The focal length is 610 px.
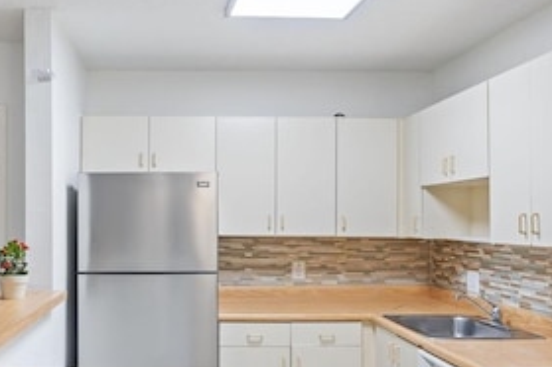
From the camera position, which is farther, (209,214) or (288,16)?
(209,214)

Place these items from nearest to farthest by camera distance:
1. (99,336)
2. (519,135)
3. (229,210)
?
(519,135), (99,336), (229,210)

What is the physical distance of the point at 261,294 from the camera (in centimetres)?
401

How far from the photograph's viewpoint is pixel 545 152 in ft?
8.13

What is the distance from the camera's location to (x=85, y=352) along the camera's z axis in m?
3.17

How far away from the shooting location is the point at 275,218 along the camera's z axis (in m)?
3.81

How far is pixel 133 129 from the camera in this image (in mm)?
3688

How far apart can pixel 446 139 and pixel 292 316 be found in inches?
49.0

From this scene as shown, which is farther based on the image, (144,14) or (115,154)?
(115,154)

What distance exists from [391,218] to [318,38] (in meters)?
1.20

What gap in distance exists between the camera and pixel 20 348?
7.33ft

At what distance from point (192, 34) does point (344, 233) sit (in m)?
1.51

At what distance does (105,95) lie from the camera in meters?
4.02

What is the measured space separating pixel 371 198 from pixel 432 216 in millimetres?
425

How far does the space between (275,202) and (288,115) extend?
702 mm

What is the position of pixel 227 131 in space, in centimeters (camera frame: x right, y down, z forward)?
(-31, -32, 380)

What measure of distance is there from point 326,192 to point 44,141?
1747 millimetres

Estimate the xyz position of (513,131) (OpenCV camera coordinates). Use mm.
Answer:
(961, -208, 2711)

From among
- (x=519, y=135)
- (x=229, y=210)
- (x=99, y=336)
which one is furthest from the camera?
(x=229, y=210)

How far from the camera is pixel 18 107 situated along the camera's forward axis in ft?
11.7

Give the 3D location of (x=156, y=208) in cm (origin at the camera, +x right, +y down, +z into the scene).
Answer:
(-66, 14, 331)

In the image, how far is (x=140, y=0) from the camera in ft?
9.25

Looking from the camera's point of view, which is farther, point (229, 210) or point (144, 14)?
point (229, 210)
